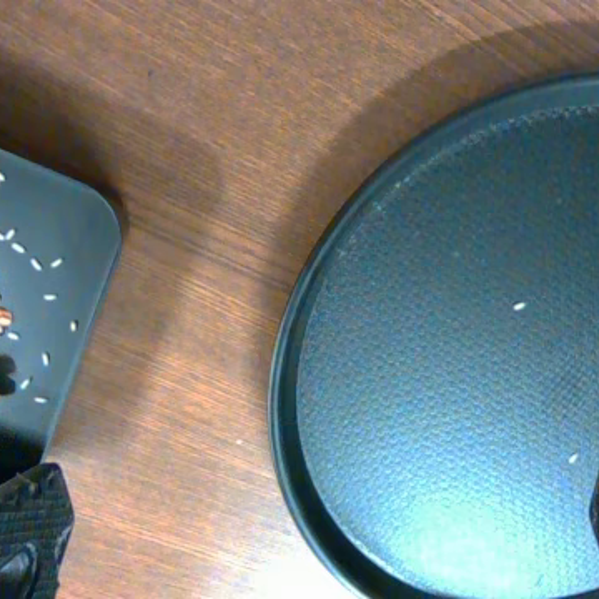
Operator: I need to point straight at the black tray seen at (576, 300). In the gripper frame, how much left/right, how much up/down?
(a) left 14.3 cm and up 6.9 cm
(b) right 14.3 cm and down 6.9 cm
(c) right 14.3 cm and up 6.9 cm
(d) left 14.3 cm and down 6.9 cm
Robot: (b) right 14.3 cm and down 6.9 cm
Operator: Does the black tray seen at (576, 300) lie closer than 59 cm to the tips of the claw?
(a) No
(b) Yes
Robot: (b) Yes
